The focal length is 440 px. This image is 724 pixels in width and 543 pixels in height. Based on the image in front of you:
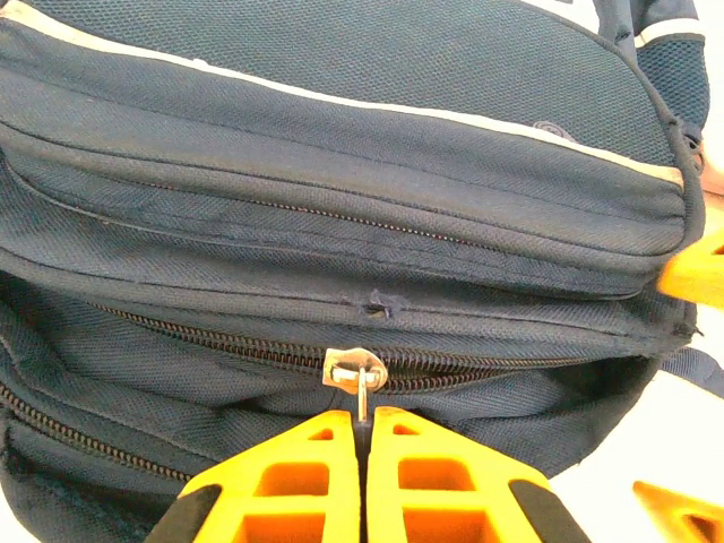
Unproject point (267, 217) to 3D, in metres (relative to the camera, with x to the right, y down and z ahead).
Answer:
(-0.022, -0.012, 0.108)

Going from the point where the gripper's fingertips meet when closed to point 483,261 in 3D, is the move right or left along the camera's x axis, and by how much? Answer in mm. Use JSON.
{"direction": "right", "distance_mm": 35}

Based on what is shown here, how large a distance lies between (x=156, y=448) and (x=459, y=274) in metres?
0.096

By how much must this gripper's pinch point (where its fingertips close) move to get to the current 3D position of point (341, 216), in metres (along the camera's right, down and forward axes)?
(-0.005, -0.047, 0.019)

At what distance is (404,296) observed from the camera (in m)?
0.115

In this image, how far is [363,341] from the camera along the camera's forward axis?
0.108 m

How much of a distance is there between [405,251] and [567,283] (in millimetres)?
54

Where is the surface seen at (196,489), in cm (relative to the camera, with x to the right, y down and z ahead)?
(-2.3, 3.2, 6.2)

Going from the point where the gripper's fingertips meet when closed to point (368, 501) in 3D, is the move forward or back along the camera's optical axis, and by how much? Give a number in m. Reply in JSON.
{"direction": "back", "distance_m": 0.035}

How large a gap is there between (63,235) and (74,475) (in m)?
0.067

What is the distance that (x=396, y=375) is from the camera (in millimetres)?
114

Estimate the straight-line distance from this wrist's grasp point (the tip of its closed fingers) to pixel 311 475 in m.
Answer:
0.023

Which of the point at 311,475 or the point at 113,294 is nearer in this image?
the point at 311,475

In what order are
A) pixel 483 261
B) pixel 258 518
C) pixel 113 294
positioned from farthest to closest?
pixel 483 261, pixel 113 294, pixel 258 518

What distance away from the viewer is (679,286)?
121 mm

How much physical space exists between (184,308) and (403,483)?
0.061 metres

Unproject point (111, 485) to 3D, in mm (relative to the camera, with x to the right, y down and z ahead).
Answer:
(-68, 60, 120)

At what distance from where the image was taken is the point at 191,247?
10.5 centimetres

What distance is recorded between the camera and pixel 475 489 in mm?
62

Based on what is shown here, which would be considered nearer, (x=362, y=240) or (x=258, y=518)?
(x=258, y=518)

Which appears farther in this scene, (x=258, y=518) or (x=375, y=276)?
(x=375, y=276)

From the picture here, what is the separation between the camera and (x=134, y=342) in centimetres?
11.8

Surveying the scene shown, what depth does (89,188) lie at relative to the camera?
4.07 inches

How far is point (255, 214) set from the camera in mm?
107

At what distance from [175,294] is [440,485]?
6.7 cm

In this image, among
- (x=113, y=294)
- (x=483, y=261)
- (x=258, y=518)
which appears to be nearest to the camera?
(x=258, y=518)

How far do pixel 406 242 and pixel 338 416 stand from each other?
51 millimetres
